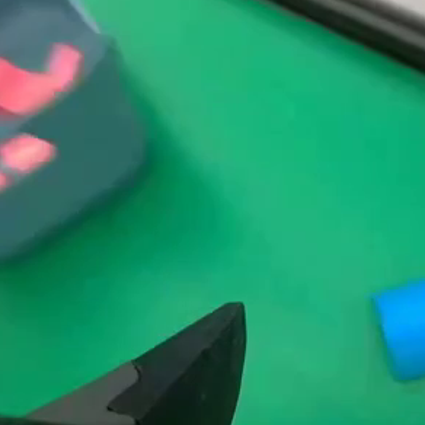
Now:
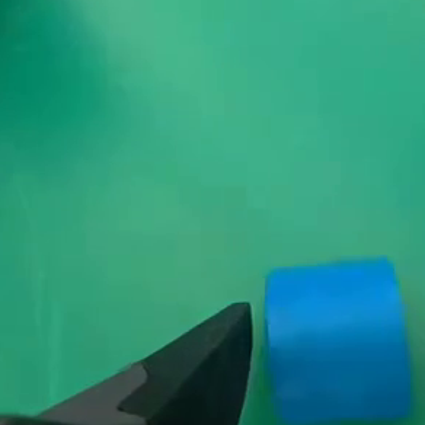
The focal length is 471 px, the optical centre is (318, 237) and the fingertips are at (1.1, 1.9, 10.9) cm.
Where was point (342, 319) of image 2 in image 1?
[421, 316]
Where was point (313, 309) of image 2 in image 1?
[404, 312]
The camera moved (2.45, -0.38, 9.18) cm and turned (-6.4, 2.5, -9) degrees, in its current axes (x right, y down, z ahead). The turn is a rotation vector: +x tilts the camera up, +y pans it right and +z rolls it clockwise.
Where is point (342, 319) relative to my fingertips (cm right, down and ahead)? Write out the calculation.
Match in image 1: (421, 316)
Lens distortion: small
With the camera's turn undone = (421, 316) rotated by (6.4, -2.5, 9) degrees = (389, 276)
Parallax in x = 389 − 342 = 47 px
Pixels from centre = 389 − 318 = 71 px
Depth = (focal length × move right − pixels from centre × move ahead) ÷ parallax = (471 × 2.45 − 71 × 9.18) ÷ 47 = (1153.95 − 651.78) ÷ 47 = 502.17 ÷ 47 = 10.7 cm
Right of the camera = (x − centre x) × depth ÷ focal length = (342 − 318) × 10.7 ÷ 471 = 0.5 cm
Down from the camera = (y − centre y) × depth ÷ focal length = (319 − 237) × 10.7 ÷ 471 = 1.9 cm
Offset = (right, down, depth) − fingertips = (0.5, 1.9, 10.7) − (1.1, 1.9, 10.9) = (-0.6, 0.0, -0.2) cm
Between the fingers? yes
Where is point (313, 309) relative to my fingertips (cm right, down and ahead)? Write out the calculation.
Match in image 1: (404, 312)
Lens distortion: small
With the camera's turn undone = (404, 312) rotated by (6.4, -2.5, 9) degrees = (374, 269)
Parallax in x = 374 − 313 = 61 px
Pixels from centre = 374 − 318 = 56 px
Depth = (focal length × move right − pixels from centre × move ahead) ÷ parallax = (471 × 2.45 − 56 × 9.18) ÷ 61 = (1153.95 − 514.08) ÷ 61 = 639.87 ÷ 61 = 10.5 cm
Right of the camera = (x − centre x) × depth ÷ focal length = (313 − 318) × 10.5 ÷ 471 = -0.1 cm
Down from the camera = (y − centre y) × depth ÷ focal length = (309 − 237) × 10.5 ÷ 471 = 1.6 cm
Offset = (right, down, depth) − fingertips = (-0.1, 1.6, 10.5) − (1.1, 1.9, 10.9) = (-1.2, -0.3, -0.4) cm
Between the fingers? yes
